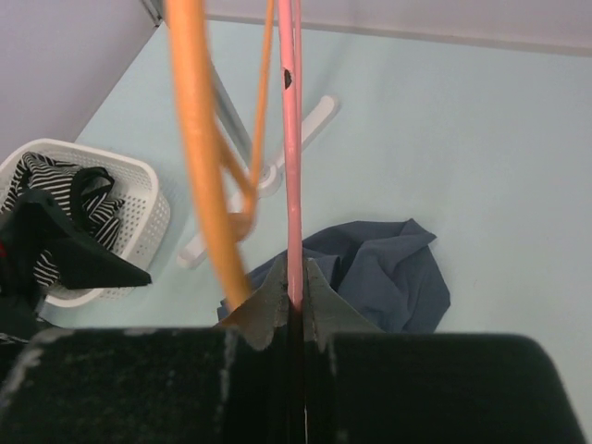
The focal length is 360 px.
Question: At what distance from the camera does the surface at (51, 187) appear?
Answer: 0.542 m.

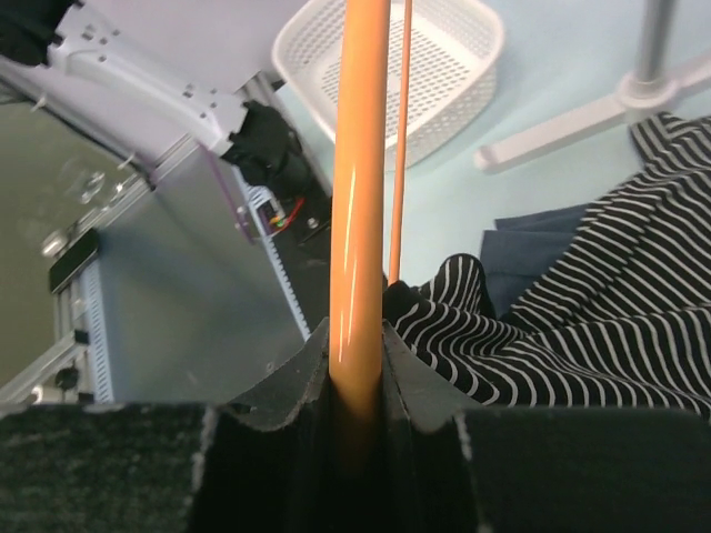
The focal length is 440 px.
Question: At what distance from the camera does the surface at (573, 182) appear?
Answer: 0.469 m.

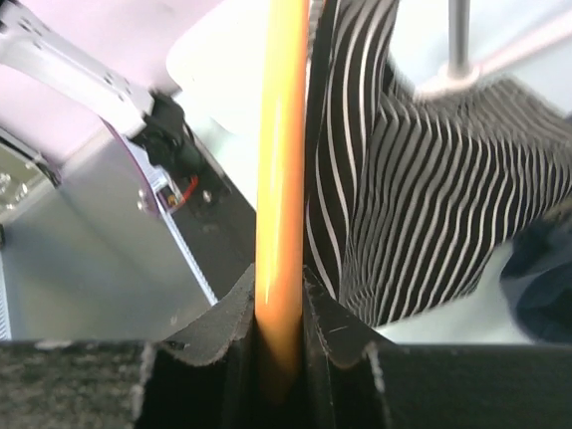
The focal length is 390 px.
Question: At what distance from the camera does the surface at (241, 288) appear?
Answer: 0.108 m.

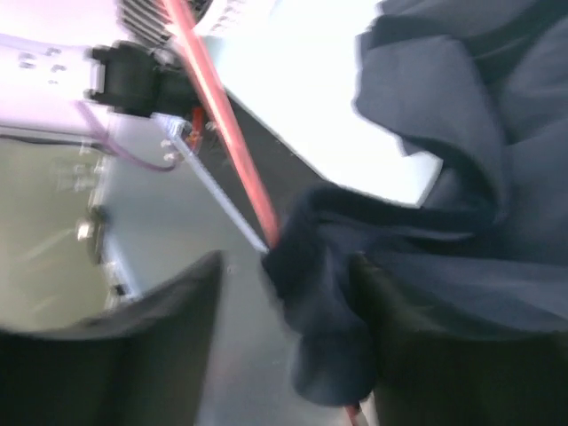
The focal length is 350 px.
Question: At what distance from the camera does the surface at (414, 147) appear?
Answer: 0.284 m.

